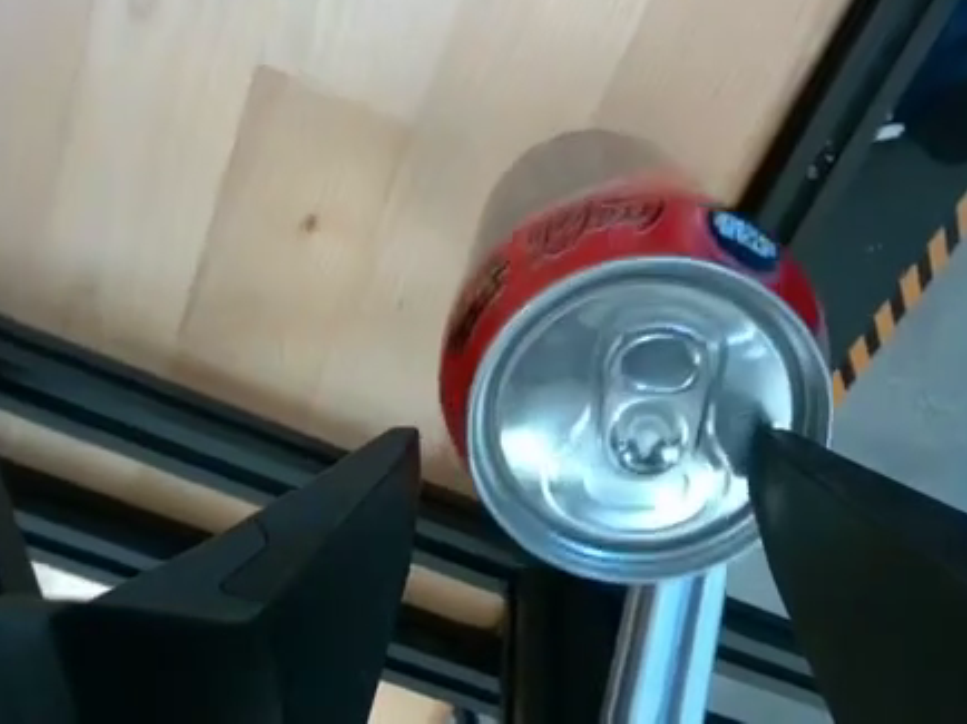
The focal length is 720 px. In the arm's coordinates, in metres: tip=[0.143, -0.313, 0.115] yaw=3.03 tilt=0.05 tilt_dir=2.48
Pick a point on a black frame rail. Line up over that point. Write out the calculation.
Black frame rail: at (112, 388)
Where the gripper would land: (583, 446)
Offset right in the image ≈ -0.138 m
Offset up in the image ≈ -0.044 m (measured parallel to the ground, though from here the point appears above the landing spot)
Image right, in the arm's axes = (cos(yaw), sin(yaw)) = (cos(3.03), sin(3.03)) = (-0.994, 0.111)
Image up, in the arm's axes = (-sin(yaw), cos(yaw)) = (-0.111, -0.994)
Move = offset right · image right + offset up · image up = -0.138 · (-0.994, 0.111) + (-0.044) · (-0.111, -0.994) = (0.142, 0.028) m
Target = tip + move = (0.143, -0.313) + (0.142, 0.028) = (0.285, -0.285) m
Length of the move = √(0.142² + 0.028²) = 0.145 m
Lined up already (within 0.02 m)? 0.145 ≥ 0.02, so no
